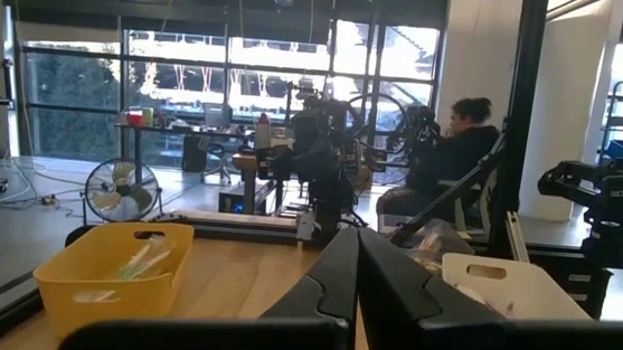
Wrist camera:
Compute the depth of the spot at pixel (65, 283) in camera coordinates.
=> around 15.2 inches
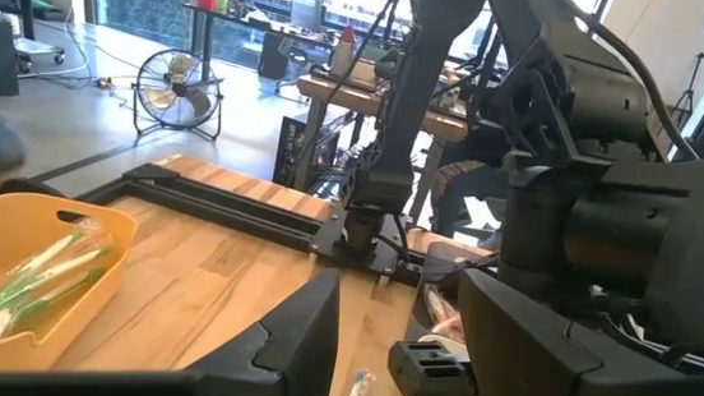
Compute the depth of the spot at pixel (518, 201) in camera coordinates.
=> around 9.4 inches
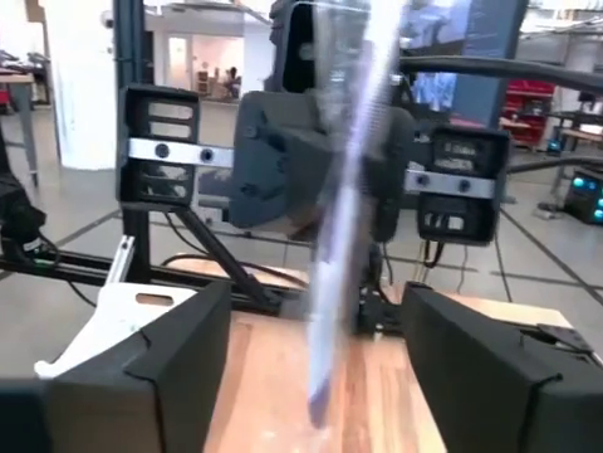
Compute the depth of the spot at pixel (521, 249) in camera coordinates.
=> around 135.8 inches
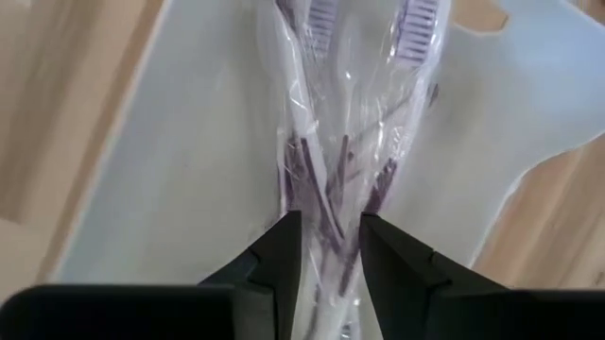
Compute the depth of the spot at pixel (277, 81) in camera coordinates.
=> around 6.1 inches
